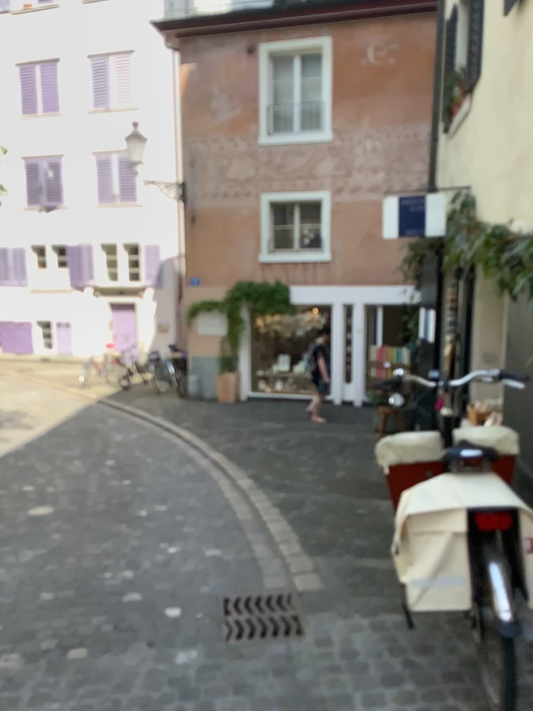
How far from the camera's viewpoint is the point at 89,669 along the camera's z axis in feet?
7.83

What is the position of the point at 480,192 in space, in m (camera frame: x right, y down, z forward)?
(1.73, -1.32, 4.72)

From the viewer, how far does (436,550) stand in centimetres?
187

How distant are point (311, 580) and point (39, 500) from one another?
2806 millimetres

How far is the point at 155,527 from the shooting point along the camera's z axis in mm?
4168

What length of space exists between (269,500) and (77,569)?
1.76 metres

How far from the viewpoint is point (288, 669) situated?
2.34 meters

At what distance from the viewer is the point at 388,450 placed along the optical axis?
9.71 ft

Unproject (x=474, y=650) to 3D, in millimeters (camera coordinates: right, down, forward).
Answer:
(840, 1202, 2348)

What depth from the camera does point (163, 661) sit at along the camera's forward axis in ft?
8.01

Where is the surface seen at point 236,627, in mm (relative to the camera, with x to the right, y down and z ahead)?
(-148, 1279, 2701)

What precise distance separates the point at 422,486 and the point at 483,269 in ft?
6.14

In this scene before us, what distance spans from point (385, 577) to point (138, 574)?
4.58 feet

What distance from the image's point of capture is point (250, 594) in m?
3.04

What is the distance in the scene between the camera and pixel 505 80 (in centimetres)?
417

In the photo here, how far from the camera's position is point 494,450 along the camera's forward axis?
2064mm

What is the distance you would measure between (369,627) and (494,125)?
3.70m
